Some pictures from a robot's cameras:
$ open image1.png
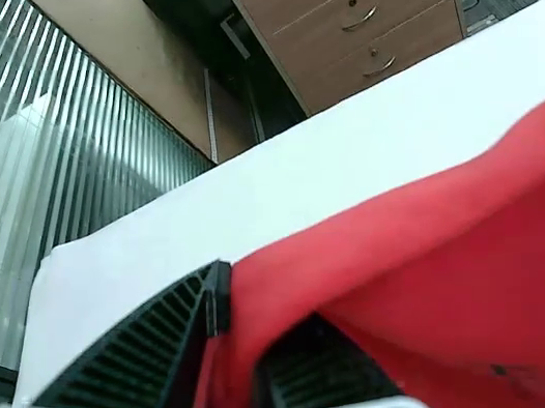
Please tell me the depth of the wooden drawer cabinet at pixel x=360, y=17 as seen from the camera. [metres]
approximately 1.3 m
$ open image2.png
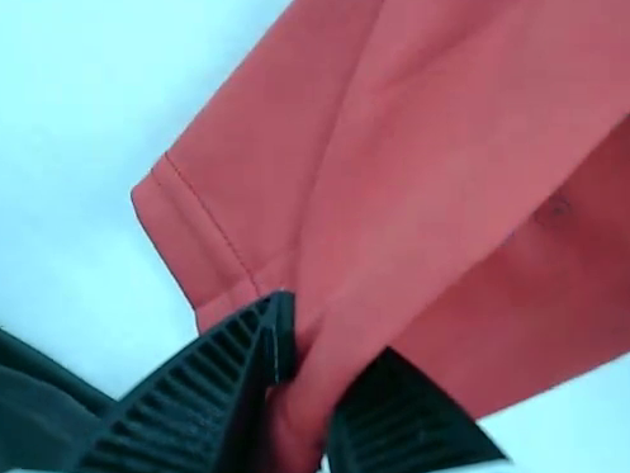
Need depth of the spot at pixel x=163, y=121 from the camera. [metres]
approximately 0.2 m
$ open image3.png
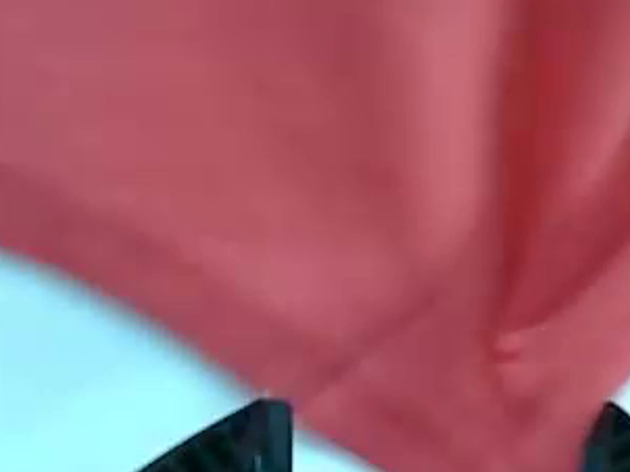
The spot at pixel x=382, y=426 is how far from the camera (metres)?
approximately 0.2 m
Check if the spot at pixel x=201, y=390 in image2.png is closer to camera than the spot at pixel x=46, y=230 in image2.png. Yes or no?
yes
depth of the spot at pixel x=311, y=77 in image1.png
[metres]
approximately 1.4 m
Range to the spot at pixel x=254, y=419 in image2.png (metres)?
approximately 0.1 m
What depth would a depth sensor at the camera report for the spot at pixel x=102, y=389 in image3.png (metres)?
approximately 0.2 m
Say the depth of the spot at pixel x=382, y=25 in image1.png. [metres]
approximately 1.3 m
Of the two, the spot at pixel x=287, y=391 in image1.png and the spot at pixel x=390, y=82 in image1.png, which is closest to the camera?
the spot at pixel x=287, y=391 in image1.png
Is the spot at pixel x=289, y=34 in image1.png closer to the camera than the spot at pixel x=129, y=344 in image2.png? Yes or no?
no
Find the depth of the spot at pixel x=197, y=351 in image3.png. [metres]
approximately 0.2 m
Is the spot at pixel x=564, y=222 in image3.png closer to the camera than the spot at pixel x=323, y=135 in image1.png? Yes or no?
yes
